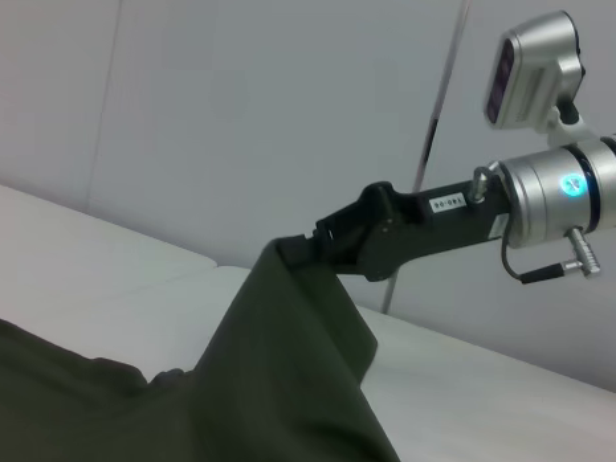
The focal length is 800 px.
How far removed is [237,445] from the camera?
44.0 centimetres

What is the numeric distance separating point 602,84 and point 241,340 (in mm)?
448

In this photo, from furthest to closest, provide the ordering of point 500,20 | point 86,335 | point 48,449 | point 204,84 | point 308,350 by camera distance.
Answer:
1. point 204,84
2. point 500,20
3. point 86,335
4. point 308,350
5. point 48,449

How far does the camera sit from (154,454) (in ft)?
1.362

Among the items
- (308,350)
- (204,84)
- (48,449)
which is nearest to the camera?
(48,449)

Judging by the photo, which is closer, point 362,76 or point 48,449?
point 48,449

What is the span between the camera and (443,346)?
0.782m

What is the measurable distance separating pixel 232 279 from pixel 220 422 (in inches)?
15.26

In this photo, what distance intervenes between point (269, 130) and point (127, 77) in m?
0.192

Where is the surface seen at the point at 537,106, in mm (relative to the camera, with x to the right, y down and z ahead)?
(154, -84, 558)

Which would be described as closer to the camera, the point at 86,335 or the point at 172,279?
the point at 86,335

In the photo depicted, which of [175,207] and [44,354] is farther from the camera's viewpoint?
[175,207]

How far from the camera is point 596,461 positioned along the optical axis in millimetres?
588

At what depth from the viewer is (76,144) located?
3.194 feet

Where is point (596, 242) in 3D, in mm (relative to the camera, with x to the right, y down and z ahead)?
(268, 11, 774)

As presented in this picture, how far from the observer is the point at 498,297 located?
2.659ft

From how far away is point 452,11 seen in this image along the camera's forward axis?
0.790 m

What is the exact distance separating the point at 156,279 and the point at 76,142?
0.289m

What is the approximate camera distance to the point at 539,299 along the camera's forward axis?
2.614ft

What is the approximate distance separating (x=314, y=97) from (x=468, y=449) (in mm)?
427

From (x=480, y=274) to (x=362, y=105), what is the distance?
209 mm

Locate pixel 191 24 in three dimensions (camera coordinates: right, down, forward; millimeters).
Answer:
(-130, -232, 897)

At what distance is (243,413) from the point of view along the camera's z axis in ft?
1.489
